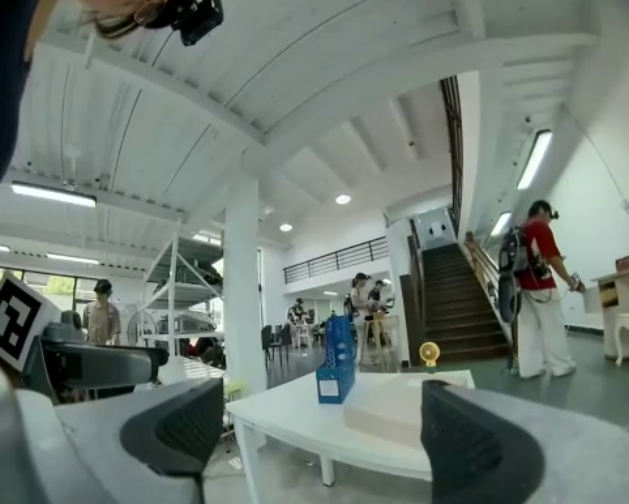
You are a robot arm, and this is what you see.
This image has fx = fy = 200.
**Question:** Please determine whether the folder seen at 336,381 is closer to the camera than point 229,191. Write 1 for yes and 0 for no.
**Answer:** 1

**Question:** Point 227,146 — depth? Measure in centimetres.
**Answer:** It's 202 cm away.

**Question:** Guess how far point 149,171 is from the lens. Measure in centimetres.
**Answer:** Approximately 204 cm.

**Question:** Distance between point 227,146 and the folder seen at 336,381 please
Measure in centimetres.
**Answer:** I get 240 cm.

